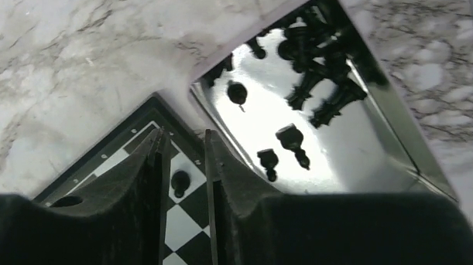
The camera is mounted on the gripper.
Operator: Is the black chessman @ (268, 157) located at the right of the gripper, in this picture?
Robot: Yes
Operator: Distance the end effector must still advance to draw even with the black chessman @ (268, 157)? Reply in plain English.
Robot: The gripper's remaining advance to be level with the black chessman @ (268, 157) is 5.6 cm.
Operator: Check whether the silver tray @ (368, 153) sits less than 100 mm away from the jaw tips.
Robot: No
